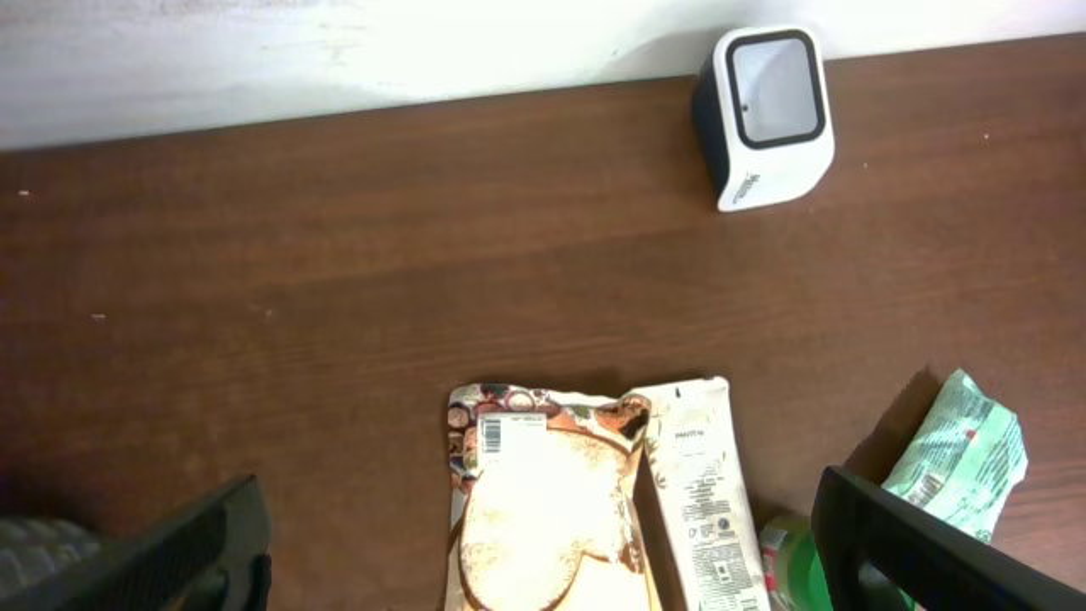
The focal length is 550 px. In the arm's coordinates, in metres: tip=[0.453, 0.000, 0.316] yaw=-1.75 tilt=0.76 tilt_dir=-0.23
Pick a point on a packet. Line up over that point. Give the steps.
Packet: at (545, 443)
Where the gripper would land: (520, 484)
Gap right in the picture ≈ 0.017 m
Gap up in the picture ≈ 0.029 m
Picture right, in the arm's axes = (cos(yaw), sin(yaw)) = (cos(-1.75), sin(-1.75)) = (-0.178, -0.984)
Picture up, in the arm's axes = (-sin(yaw), cos(yaw)) = (0.984, -0.178)
Move = gap right × picture right + gap up × picture up = 0.017 × (-0.178, -0.984) + 0.029 × (0.984, -0.178) = (0.026, -0.022) m
Goal = tip + move = (0.453, 0.000) + (0.026, -0.022) = (0.479, -0.022) m
Length of the move = √(0.026² + (-0.022)²) = 0.034 m
Lined up to begin with (within 0.02 m)? 0.034 ≥ 0.02, so no
